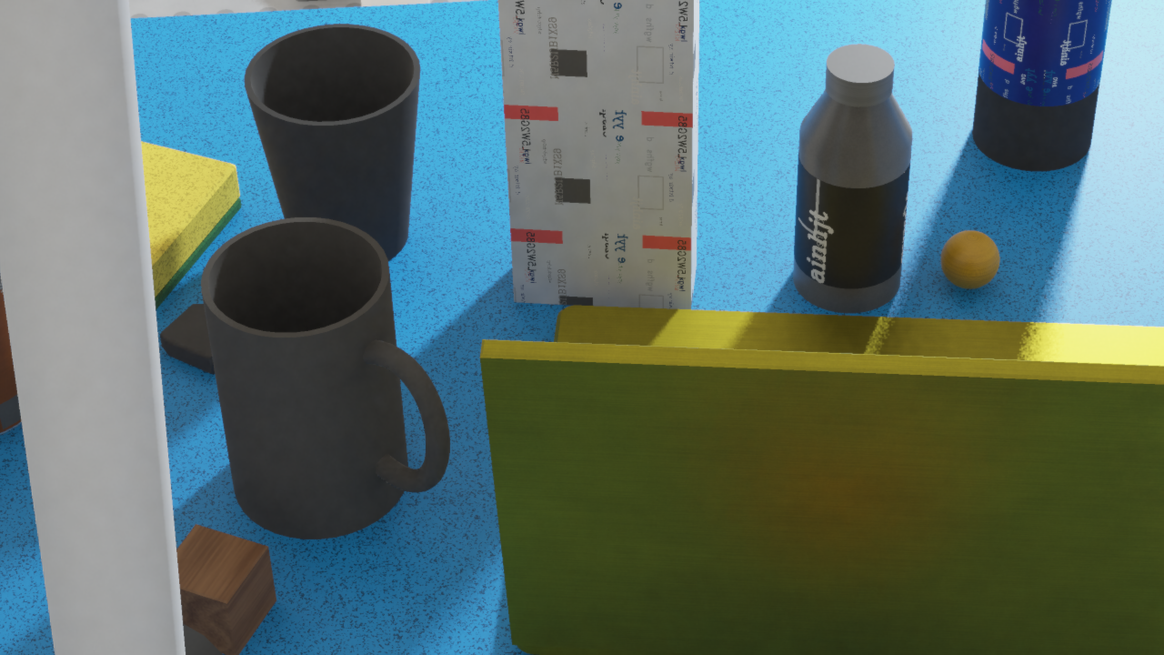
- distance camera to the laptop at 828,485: 871 mm
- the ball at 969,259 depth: 1127 mm
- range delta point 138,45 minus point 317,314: 269 mm
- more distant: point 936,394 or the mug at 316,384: The mug at 316,384
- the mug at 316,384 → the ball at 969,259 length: 329 mm
